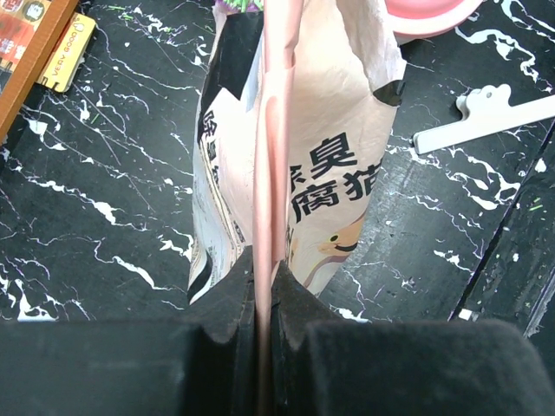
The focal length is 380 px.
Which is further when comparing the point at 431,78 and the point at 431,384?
the point at 431,78

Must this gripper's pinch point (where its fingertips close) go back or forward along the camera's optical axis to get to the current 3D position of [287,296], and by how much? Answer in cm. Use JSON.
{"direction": "back", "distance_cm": 5.5}

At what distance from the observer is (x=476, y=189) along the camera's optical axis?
1.223 ft

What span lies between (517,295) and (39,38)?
0.526 meters

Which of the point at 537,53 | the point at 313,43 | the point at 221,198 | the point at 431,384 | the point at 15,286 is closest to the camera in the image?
the point at 431,384

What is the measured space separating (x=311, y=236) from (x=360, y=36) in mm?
120

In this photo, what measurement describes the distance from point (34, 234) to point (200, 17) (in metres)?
0.273

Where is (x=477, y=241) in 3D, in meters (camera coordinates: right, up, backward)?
(0.196, -0.033, -0.370)

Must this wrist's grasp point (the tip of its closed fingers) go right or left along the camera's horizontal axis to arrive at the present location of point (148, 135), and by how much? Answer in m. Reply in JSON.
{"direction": "left", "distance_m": 0.122}

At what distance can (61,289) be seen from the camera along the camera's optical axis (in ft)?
1.177

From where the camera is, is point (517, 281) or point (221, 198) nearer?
point (221, 198)

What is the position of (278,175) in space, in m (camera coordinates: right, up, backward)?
(0.000, 0.008, -0.097)

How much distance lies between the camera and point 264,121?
92mm

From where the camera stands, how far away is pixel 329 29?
130 mm

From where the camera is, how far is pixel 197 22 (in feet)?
1.237

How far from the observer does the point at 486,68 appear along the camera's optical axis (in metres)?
0.380

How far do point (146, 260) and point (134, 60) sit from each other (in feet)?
0.659

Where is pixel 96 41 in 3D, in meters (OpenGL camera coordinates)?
(-0.183, 0.169, -0.374)

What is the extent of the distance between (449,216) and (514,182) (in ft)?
0.243

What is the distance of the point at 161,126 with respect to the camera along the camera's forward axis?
1.214 feet

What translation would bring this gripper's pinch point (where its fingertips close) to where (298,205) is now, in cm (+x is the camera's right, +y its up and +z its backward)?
(1.7, 2.0, -4.4)

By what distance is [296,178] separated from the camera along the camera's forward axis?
0.573 ft

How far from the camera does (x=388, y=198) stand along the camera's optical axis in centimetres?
37.1

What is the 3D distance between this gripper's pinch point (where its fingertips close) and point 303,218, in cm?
6.2

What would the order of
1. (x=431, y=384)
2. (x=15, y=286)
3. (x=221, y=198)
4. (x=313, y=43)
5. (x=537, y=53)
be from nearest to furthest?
(x=431, y=384)
(x=313, y=43)
(x=221, y=198)
(x=15, y=286)
(x=537, y=53)

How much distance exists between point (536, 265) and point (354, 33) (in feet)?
1.138
